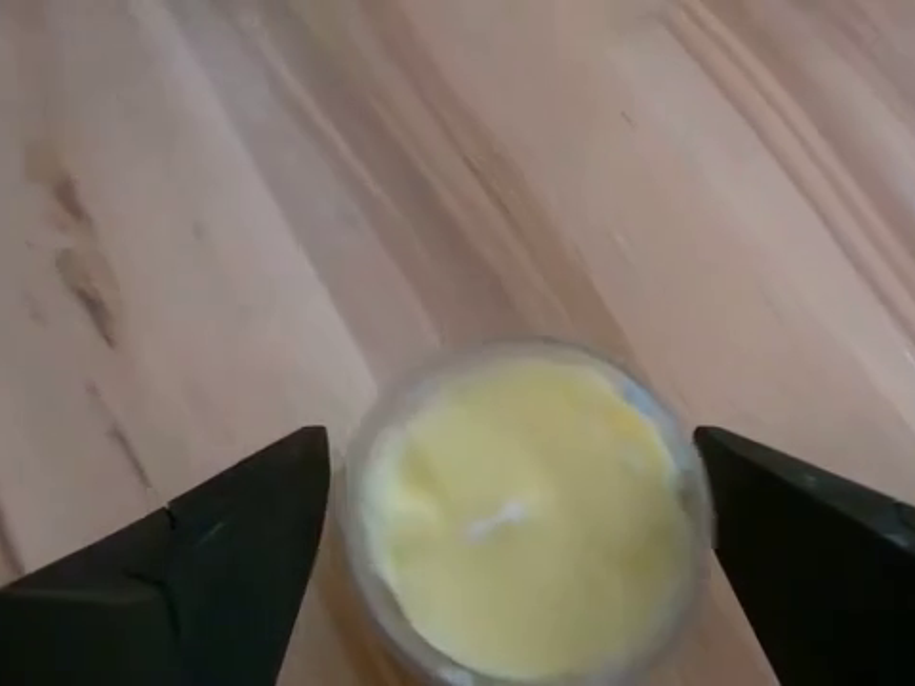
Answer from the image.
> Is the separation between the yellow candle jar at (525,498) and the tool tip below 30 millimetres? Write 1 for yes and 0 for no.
1
